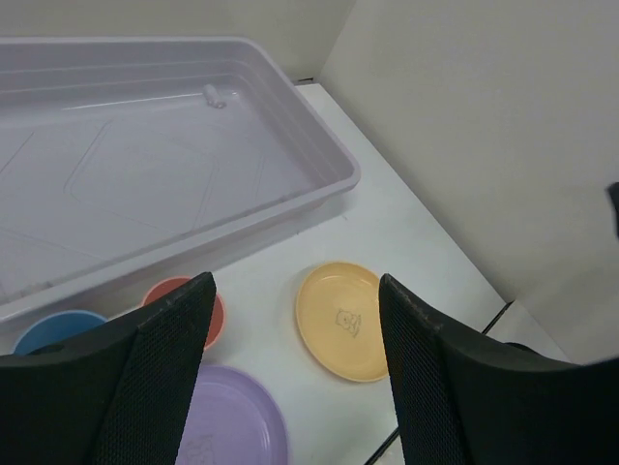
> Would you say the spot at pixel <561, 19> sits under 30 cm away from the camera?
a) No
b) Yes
a) No
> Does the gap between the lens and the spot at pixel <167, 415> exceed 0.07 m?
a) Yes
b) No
a) Yes
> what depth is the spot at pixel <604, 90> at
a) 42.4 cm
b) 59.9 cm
b) 59.9 cm
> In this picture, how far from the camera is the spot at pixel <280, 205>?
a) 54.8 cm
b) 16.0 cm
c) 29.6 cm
a) 54.8 cm
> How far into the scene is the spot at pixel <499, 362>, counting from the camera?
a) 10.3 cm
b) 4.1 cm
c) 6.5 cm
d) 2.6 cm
c) 6.5 cm
